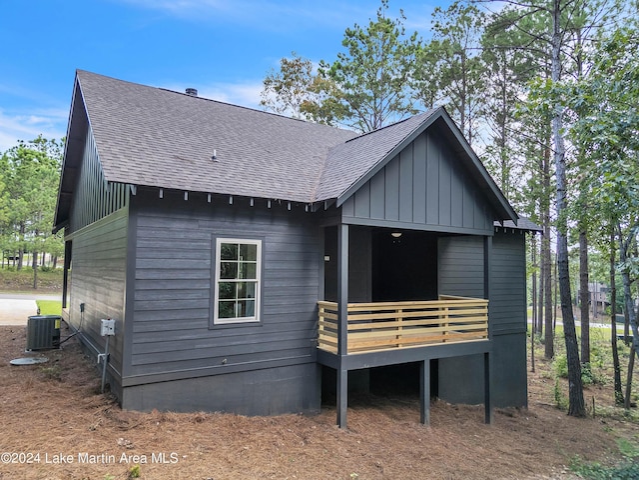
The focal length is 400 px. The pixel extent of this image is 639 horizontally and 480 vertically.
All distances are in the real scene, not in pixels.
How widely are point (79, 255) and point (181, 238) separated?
23.2ft

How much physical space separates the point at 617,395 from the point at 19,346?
17.6m

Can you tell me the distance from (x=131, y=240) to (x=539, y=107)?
323 inches

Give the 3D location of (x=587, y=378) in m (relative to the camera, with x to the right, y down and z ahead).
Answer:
(9.97, 5.14, 15.05)

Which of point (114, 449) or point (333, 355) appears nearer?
point (114, 449)

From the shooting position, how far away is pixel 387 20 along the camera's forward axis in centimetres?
1959

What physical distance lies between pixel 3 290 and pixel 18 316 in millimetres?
16343

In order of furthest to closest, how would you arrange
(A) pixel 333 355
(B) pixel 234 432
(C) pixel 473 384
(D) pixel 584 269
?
(D) pixel 584 269 > (C) pixel 473 384 > (A) pixel 333 355 > (B) pixel 234 432

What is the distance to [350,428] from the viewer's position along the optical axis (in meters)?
6.98

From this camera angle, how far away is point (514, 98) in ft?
58.0

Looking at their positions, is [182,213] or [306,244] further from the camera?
[306,244]

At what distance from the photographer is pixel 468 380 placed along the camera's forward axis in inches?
411

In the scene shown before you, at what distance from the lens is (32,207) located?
28.7 metres

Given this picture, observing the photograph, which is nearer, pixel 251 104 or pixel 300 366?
pixel 300 366

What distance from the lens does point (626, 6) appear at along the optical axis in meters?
10.5

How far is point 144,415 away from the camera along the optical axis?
5.82 meters

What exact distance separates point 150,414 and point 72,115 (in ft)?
25.9

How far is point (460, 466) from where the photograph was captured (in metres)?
6.17

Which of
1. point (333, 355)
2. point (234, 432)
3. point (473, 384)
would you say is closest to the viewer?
point (234, 432)

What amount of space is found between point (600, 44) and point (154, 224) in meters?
9.13

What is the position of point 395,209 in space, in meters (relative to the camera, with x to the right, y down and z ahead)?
(1.45, -0.58, 7.70)

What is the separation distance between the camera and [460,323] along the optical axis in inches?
412

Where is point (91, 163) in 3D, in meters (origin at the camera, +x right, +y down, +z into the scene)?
(-5.63, -1.89, 9.99)
